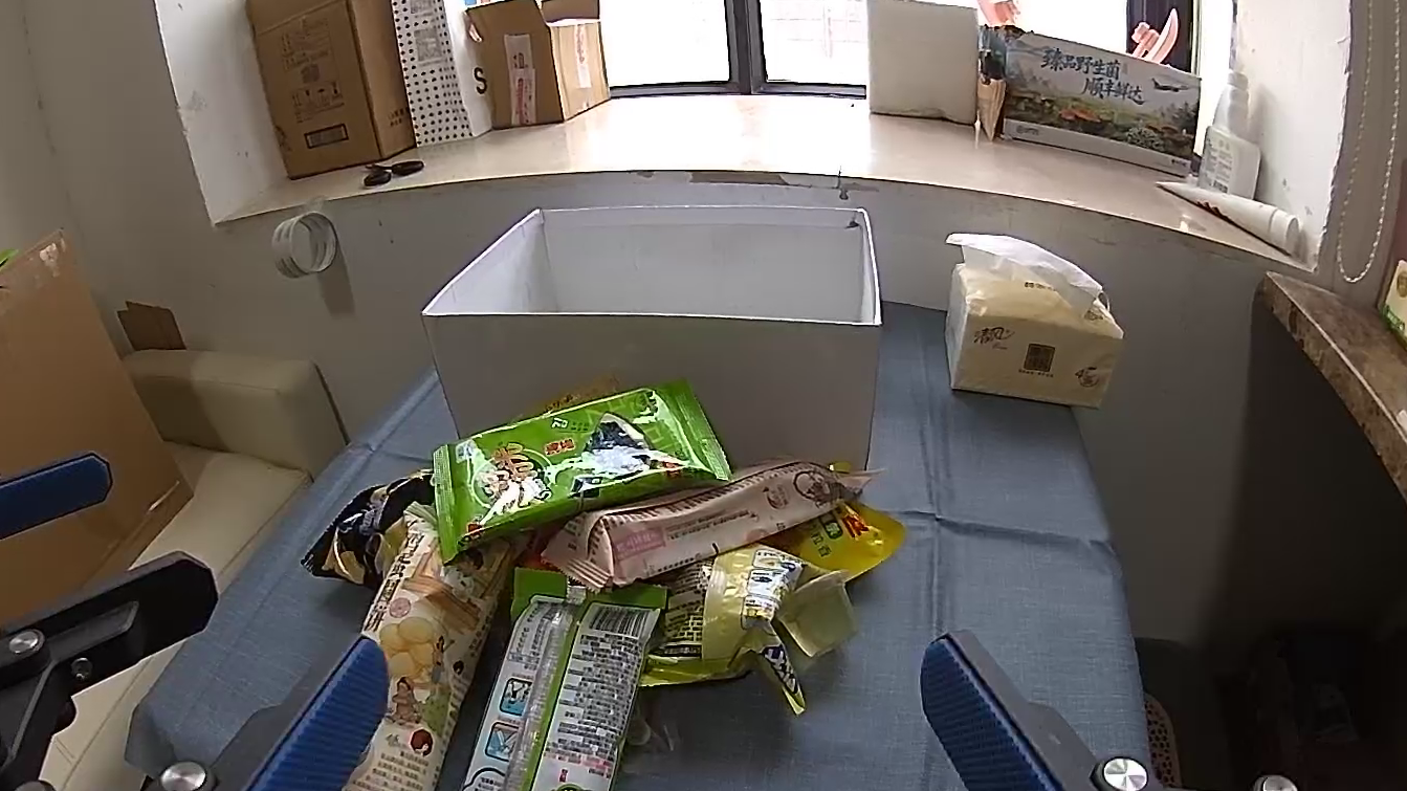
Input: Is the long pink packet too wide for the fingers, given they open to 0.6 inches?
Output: yep
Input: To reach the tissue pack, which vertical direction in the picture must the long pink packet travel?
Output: up
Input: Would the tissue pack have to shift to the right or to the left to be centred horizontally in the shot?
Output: left
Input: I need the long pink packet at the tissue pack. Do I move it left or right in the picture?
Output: right
